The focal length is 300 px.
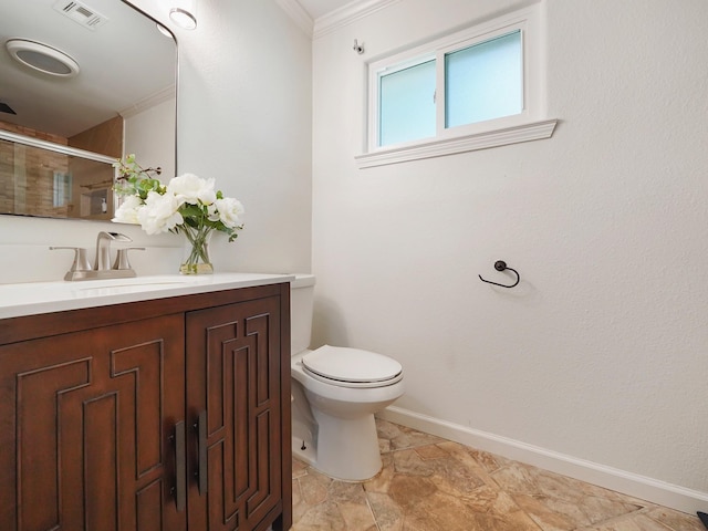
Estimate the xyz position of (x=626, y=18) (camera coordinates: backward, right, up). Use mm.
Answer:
(-1228, 1111, 1007)

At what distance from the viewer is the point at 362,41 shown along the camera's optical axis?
6.01ft

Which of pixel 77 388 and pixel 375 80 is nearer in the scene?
pixel 77 388

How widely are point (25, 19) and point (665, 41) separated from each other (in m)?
2.21

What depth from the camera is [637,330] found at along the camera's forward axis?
4.04 feet

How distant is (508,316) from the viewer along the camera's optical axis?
1.48m

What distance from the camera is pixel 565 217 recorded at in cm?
135

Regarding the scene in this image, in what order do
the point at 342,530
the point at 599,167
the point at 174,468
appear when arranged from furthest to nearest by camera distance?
the point at 599,167 → the point at 342,530 → the point at 174,468

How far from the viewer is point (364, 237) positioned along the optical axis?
1.85 metres

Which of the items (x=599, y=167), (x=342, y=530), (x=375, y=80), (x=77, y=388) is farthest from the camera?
(x=375, y=80)

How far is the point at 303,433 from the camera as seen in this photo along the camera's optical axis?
150 cm

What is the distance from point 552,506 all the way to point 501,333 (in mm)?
682

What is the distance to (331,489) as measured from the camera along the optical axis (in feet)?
4.16

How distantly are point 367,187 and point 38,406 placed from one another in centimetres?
162

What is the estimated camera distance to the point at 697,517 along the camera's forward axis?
1.13m

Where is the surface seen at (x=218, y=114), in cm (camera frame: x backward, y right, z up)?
(-144, -65, 72)

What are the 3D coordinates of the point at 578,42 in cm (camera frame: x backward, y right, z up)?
(-131, 97, 97)

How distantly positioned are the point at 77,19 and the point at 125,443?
132cm

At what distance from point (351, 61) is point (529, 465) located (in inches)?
94.9

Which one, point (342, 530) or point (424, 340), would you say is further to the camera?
point (424, 340)

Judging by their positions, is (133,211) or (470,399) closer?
(133,211)

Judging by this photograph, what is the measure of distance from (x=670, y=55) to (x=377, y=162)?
49.6 inches

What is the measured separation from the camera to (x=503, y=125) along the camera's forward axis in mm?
1468
